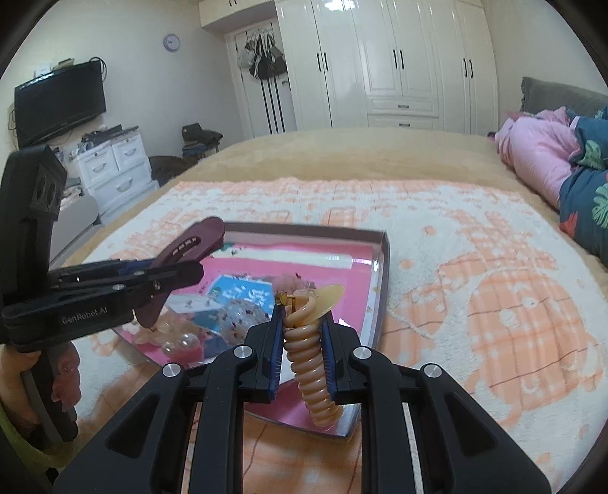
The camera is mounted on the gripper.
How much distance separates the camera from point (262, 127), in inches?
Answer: About 117.7 inches.
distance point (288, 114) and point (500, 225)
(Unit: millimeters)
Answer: About 3080 millimeters.
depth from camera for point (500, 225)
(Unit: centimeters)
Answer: About 29.5 centimeters.
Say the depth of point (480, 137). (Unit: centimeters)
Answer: About 108.1 centimeters.
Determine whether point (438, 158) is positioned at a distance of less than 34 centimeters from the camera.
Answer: Nope.
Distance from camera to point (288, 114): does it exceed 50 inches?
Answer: Yep.
